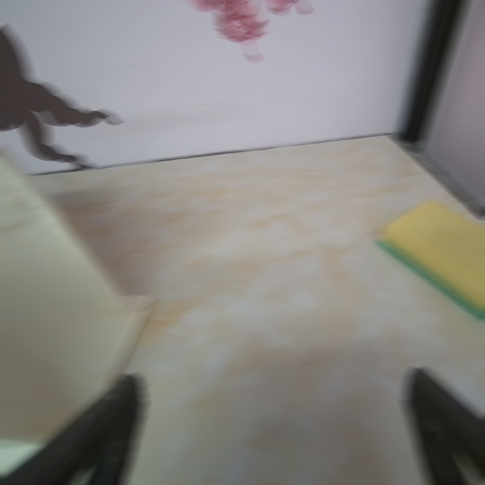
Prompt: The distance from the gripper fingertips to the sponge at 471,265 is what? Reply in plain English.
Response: It measures 20.7 cm.

